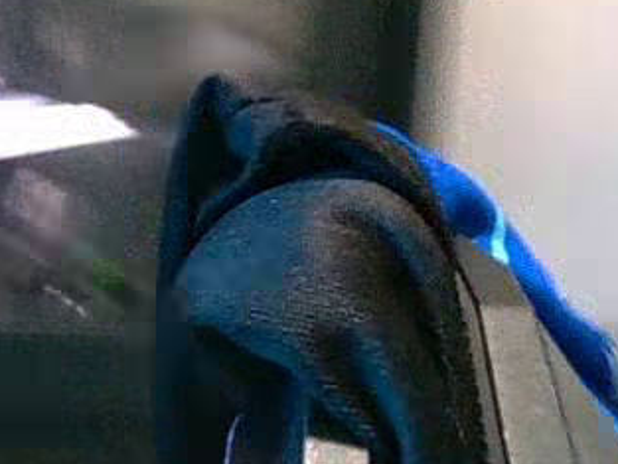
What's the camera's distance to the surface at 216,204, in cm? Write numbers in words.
Ten centimetres
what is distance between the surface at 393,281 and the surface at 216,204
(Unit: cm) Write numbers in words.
Three centimetres
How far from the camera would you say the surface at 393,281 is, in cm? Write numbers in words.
Eight centimetres
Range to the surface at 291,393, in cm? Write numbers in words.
Eight centimetres
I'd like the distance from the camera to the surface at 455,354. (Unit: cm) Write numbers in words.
Eight centimetres
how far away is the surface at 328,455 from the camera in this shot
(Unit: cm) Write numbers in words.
Seven centimetres
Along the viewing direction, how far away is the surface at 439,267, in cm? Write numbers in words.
Eight centimetres
